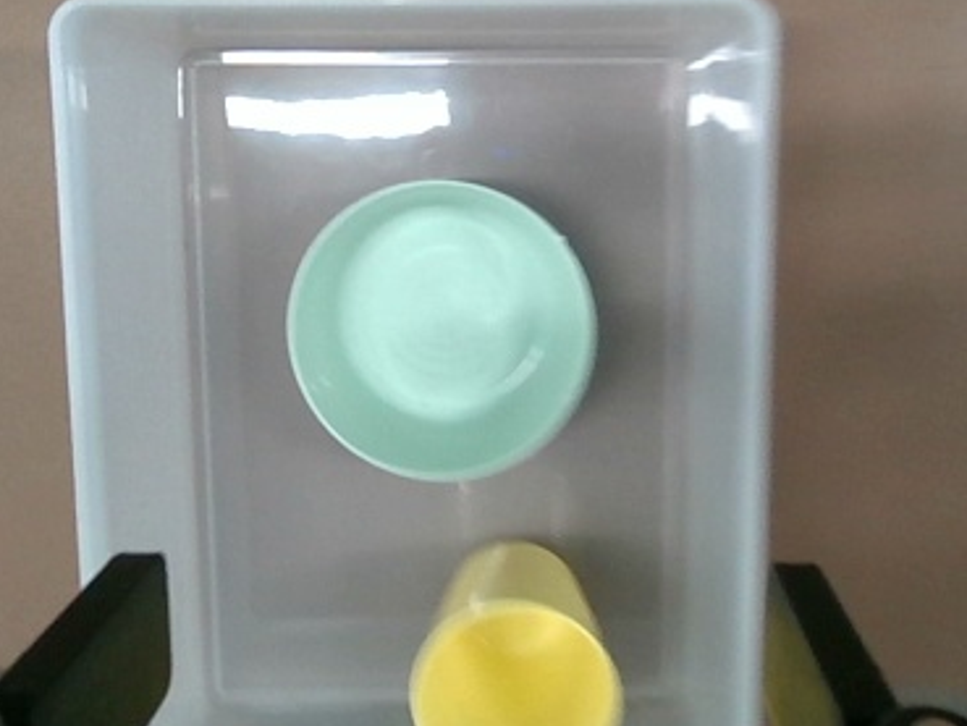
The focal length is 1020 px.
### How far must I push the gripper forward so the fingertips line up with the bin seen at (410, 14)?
0.208 meters

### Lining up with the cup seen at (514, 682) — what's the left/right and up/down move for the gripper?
0.001 meters right; 0.147 meters down

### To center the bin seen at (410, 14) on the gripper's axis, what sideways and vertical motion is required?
0.034 meters left; 0.123 meters up

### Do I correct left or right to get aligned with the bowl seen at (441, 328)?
left

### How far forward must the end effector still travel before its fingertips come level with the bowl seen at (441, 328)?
0.289 meters

